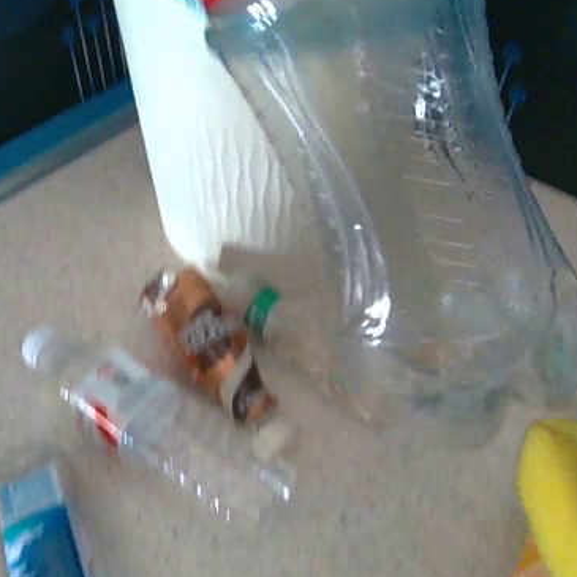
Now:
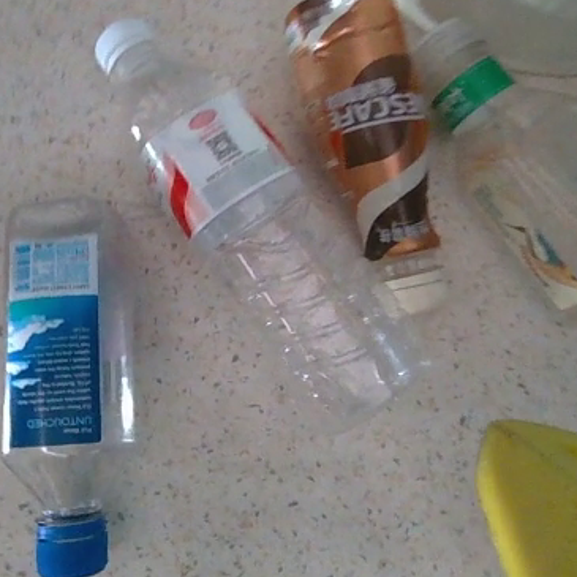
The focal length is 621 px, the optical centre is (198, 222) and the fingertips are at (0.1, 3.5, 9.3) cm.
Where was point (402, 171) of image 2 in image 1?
[237, 362]
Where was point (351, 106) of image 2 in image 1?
[193, 335]
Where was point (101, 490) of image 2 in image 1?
out of view
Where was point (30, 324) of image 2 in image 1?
[21, 541]
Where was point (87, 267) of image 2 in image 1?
[53, 486]
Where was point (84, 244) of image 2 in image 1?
[46, 471]
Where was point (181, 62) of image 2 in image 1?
[81, 345]
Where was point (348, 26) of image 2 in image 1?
[176, 292]
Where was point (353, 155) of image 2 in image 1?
[205, 362]
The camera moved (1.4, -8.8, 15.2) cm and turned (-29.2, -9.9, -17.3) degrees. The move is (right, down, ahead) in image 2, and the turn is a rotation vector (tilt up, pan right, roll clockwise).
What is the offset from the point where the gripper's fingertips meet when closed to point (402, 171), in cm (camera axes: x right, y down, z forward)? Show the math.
In image 1: (237, 362)
Lens distortion: small
Corrected for the turn = (237, 362) rotated by (29.2, 9.9, 17.3) degrees = (353, 65)
Parallax in y = 65 - 171 = -106 px
Pixels from centre = 65 - 222 = -157 px
Depth = (focal length * move down - pixels from centre * move ahead) / parallax = (621 * (-8.8) - (-157) * 15.2) / (-106) = (-5464.8 - (-2386.4)) / (-106) = -3078.4 / (-106) = 29.0 cm
Right of the camera = (x - centre x) * depth / focal length = (402 - 198) * 29.0 / 621 = 9.5 cm
Down from the camera = (y - centre y) * depth / focal length = (171 - 222) * 29.0 / 621 = -2.4 cm
Offset = (right, down, depth) - fingertips = (9.5, -2.4, 29.0) - (0.1, 3.5, 9.3) = (9.4, -5.9, 19.7) cm
Between the fingers? no
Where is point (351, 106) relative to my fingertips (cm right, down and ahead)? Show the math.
In image 1: (193, 335)
Lens distortion: small
Corrected for the turn = (193, 335) rotated by (29.2, 9.9, 17.3) degrees = (319, 24)
Parallax in y = 24 - 106 = -82 px
Pixels from centre = 24 - 222 = -198 px
Depth = (focal length * move down - pixels from centre * move ahead) / parallax = (621 * (-8.8) - (-198) * 15.2) / (-82) = (-5464.8 - (-3009.6)) / (-82) = -2455.2 / (-82) = 29.9 cm
Right of the camera = (x - centre x) * depth / focal length = (351 - 198) * 29.9 / 621 = 7.4 cm
Down from the camera = (y - centre y) * depth / focal length = (106 - 222) * 29.9 / 621 = -5.6 cm
Offset = (right, down, depth) - fingertips = (7.4, -5.6, 29.9) - (0.1, 3.5, 9.3) = (7.3, -9.1, 20.6) cm
Between the fingers? no
